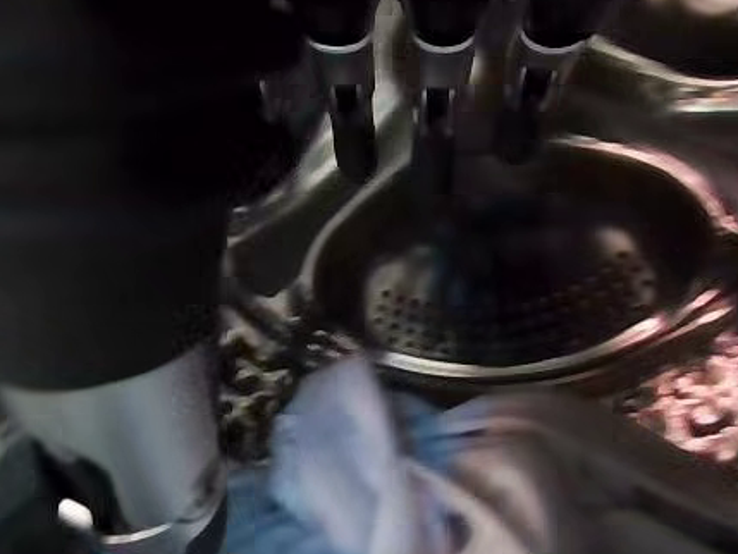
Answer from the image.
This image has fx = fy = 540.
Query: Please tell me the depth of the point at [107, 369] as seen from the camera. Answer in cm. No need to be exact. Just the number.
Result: 8
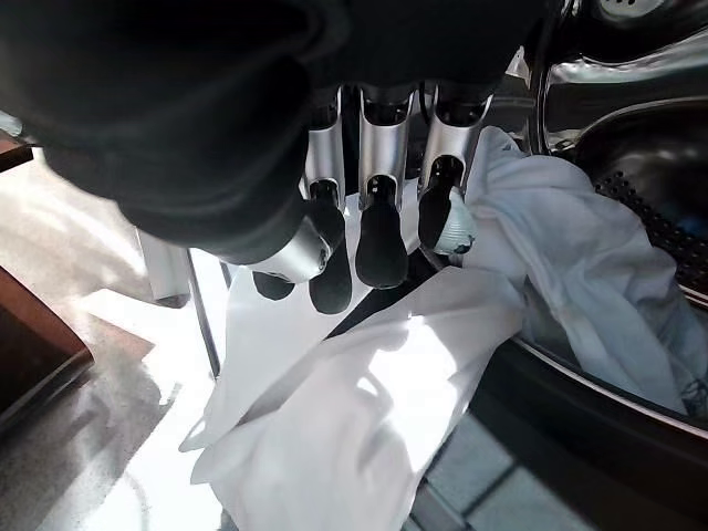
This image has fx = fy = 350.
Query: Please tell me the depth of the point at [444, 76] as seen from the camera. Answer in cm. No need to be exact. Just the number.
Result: 7
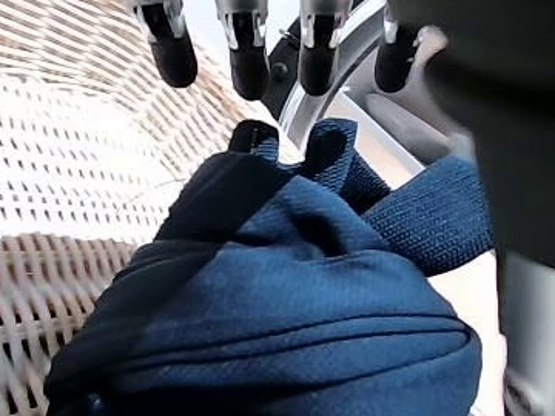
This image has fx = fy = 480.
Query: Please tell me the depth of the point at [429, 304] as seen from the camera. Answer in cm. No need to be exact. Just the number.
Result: 14
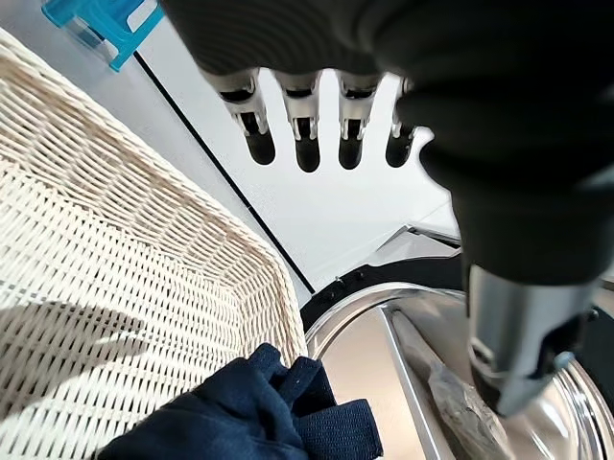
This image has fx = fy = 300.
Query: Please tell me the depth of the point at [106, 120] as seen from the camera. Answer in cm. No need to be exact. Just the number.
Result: 21
